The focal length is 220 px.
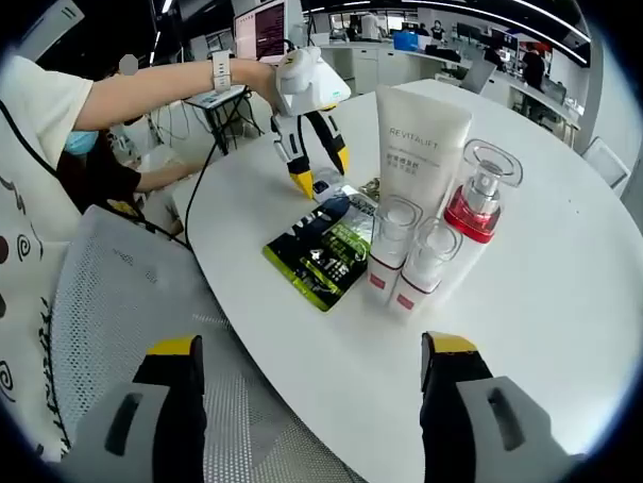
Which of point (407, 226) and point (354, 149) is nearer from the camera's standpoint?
point (407, 226)

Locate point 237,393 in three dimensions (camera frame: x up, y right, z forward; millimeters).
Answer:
(-154, -83, 178)

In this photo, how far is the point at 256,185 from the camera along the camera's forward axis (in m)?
0.37

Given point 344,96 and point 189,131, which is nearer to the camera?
point 344,96

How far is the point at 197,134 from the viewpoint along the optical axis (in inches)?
54.11

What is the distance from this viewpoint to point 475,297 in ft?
0.67

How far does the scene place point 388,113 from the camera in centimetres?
11.6

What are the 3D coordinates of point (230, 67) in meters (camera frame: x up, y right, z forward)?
(0.213, -0.109, 0.197)

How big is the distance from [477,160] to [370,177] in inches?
10.07

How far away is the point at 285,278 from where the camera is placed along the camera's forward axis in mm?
252

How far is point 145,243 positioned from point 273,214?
0.19 m

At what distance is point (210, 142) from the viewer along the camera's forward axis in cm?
147.9

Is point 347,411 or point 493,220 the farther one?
point 347,411

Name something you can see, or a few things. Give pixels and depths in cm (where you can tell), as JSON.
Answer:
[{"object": "red collar", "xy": [475, 211], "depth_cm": 11.0}, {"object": "Revitalift tube", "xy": [422, 143], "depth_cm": 11.3}, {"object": "white mesh chair", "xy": [114, 301]}]

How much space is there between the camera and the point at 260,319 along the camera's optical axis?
0.736ft

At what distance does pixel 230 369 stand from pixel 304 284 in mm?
127

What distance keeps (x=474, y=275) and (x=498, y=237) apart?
8.4 cm

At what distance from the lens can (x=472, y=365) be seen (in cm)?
6.8
